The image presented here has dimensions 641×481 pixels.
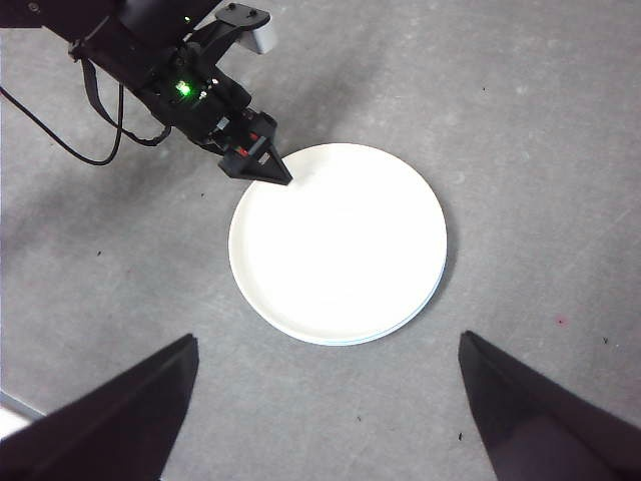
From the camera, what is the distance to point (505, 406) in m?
0.096

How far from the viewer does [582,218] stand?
433 millimetres

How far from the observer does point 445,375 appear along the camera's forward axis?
1.261 feet

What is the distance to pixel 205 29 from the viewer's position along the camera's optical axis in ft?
1.157

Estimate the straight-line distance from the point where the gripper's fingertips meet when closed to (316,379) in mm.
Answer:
287

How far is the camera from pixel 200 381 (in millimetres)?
405

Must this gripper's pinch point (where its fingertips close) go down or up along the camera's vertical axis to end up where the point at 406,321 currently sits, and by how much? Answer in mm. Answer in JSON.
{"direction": "down", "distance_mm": 41}

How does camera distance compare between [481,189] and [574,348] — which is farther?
[481,189]

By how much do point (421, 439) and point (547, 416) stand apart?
1.032 feet

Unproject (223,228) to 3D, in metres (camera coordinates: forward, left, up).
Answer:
(0.473, 0.110, 0.011)

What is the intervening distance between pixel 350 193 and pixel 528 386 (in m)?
0.385

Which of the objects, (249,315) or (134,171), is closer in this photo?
(249,315)

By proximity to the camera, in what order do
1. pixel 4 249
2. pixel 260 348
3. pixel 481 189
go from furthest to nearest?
pixel 4 249 > pixel 481 189 > pixel 260 348

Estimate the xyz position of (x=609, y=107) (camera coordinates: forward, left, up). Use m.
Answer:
(0.486, -0.301, 0.141)

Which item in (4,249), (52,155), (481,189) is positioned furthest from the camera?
(52,155)

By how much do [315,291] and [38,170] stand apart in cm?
37.1

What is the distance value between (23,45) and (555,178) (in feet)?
2.372

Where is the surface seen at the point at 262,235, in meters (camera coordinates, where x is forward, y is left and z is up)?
(0.451, 0.066, 0.003)

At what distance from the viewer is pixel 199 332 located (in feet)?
1.397

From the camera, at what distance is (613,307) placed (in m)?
0.393

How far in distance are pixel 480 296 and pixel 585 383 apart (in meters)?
0.105

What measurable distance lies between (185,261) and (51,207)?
0.181 metres

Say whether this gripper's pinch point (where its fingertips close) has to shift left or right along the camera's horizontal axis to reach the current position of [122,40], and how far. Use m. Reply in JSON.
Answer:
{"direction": "left", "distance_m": 0.140}

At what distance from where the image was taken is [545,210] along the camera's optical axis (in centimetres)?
44.0

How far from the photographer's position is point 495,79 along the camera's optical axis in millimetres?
520

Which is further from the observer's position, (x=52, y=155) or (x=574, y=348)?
(x=52, y=155)

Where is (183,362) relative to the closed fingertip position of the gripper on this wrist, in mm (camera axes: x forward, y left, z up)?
(-12, 36, 0)
